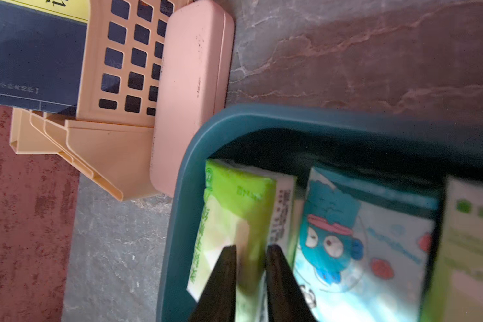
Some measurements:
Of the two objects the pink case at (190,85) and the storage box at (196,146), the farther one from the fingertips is the pink case.
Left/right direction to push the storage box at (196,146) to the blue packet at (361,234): right.
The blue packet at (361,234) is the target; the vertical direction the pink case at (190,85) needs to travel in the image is down.
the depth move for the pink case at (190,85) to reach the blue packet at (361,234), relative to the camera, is closer
